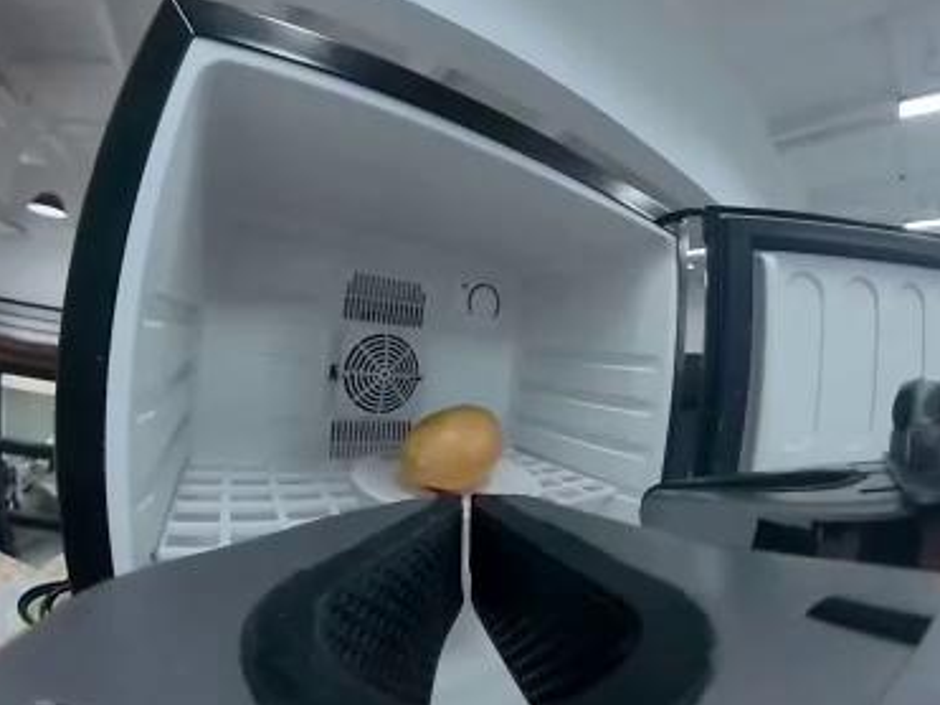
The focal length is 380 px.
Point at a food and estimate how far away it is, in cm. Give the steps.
Location: (454, 450)
Opposite edges: (401, 450), (500, 450)
Size in pixels = 500 - 401 = 99 px
True size ≈ 7.7 cm
Depth = focal length × true size / size in pixels = 380 × 7.7 / 99 = 29.6 cm
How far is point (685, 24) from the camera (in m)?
2.070
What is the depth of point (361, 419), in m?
0.371
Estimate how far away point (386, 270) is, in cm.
39.2
